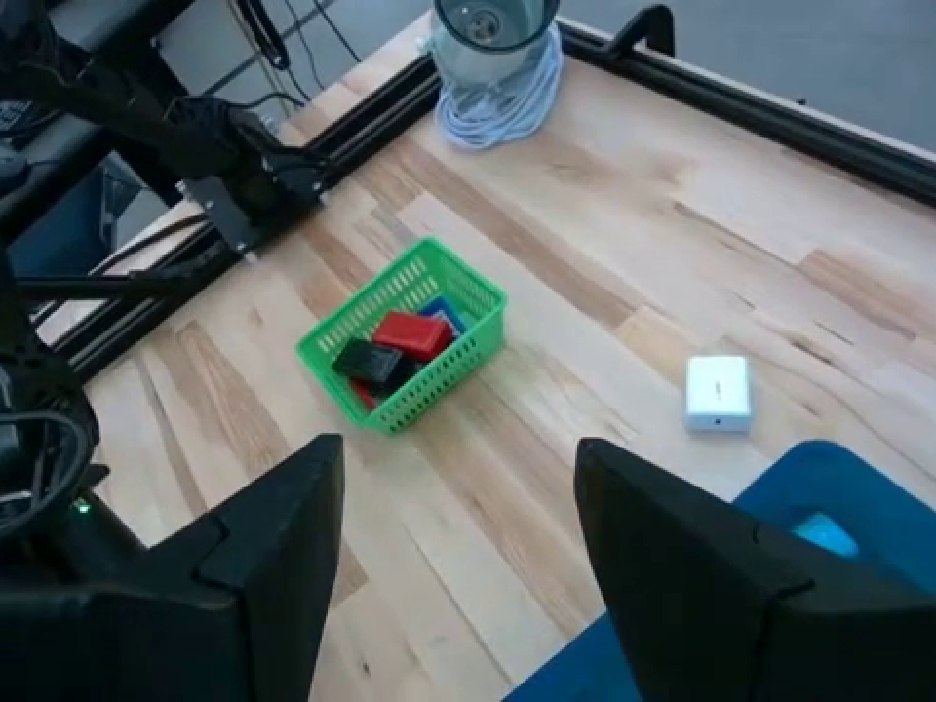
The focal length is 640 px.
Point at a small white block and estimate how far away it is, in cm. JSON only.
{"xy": [720, 396], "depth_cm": 41.3}
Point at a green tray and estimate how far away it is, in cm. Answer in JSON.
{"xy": [429, 273], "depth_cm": 56.5}
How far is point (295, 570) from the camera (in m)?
0.07
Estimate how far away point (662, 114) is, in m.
0.60
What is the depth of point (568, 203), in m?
0.58
